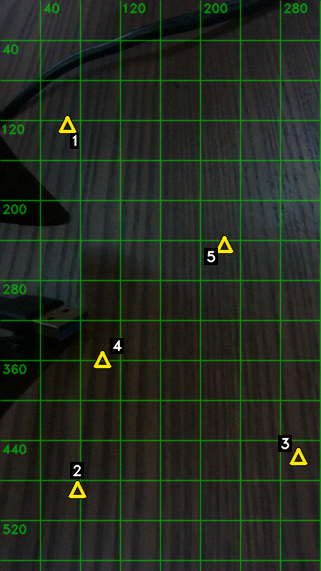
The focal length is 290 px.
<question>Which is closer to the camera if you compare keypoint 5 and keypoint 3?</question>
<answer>keypoint 3</answer>
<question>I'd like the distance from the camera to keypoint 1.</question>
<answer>roughly 0.138 meters</answer>
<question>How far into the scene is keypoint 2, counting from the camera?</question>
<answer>roughly 0.075 meters</answer>
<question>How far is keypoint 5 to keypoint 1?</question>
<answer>roughly 0.104 meters</answer>
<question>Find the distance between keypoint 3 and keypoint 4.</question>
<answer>roughly 0.055 meters</answer>
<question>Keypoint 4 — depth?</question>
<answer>roughly 0.086 meters</answer>
